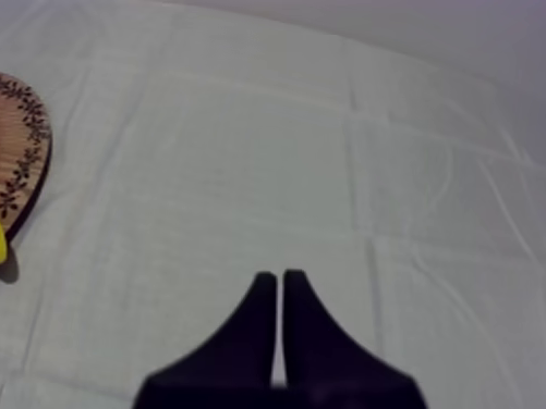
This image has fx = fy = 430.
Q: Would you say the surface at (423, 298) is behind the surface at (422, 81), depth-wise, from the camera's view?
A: No.
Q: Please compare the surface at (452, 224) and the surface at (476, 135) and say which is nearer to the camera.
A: The surface at (452, 224).
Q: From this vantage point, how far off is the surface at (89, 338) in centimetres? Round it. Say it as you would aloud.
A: Twenty-five centimetres.
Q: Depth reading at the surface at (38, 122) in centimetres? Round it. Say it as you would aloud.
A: Thirty-seven centimetres.
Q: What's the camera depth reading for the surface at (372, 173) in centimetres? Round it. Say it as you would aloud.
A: Forty-one centimetres.
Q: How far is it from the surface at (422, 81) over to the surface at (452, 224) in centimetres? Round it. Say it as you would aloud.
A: Twenty-seven centimetres.
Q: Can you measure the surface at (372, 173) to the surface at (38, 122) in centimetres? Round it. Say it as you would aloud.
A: Thirty-four centimetres.
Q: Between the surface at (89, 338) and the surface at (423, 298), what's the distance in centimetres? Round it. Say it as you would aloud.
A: Twenty-five centimetres.
